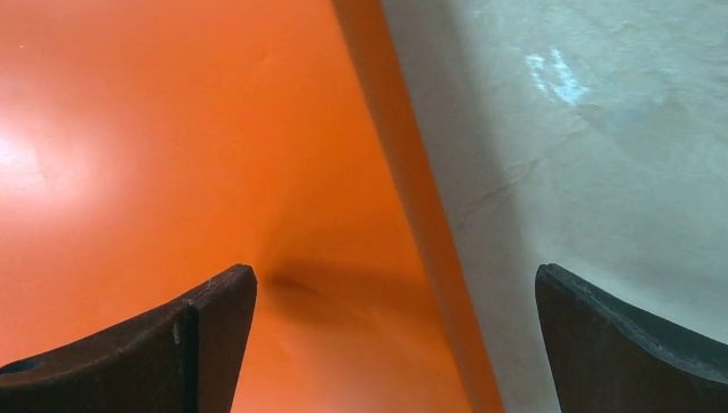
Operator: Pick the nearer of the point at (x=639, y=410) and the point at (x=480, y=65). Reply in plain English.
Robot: Looking at the point at (x=639, y=410) and the point at (x=480, y=65), what sits nearer the lens is the point at (x=639, y=410).
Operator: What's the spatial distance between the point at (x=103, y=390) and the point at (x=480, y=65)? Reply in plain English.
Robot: The estimated distance from the point at (x=480, y=65) to the point at (x=103, y=390) is 15.5 cm.
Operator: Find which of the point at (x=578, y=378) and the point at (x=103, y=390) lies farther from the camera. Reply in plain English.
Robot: Of the point at (x=578, y=378) and the point at (x=103, y=390), the more remote from the camera is the point at (x=578, y=378).
